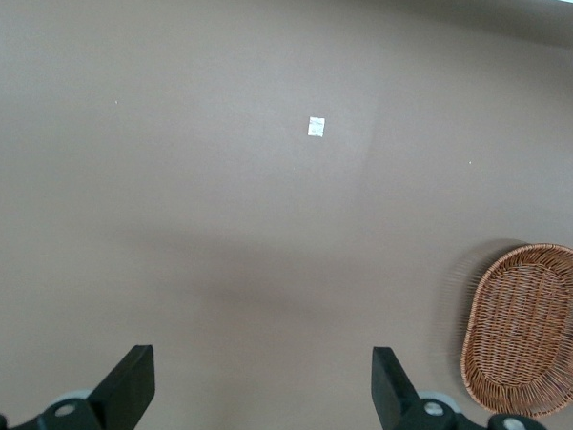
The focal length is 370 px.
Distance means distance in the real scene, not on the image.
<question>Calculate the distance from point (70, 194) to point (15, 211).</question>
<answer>Approx. 94 mm</answer>
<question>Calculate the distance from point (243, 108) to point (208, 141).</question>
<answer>Approx. 77 mm</answer>
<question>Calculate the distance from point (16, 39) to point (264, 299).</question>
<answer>Approx. 558 mm</answer>
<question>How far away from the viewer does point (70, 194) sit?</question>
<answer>Approx. 593 mm</answer>
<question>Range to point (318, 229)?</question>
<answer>Approx. 609 mm</answer>
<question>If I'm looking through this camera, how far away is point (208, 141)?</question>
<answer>Approx. 587 mm</answer>
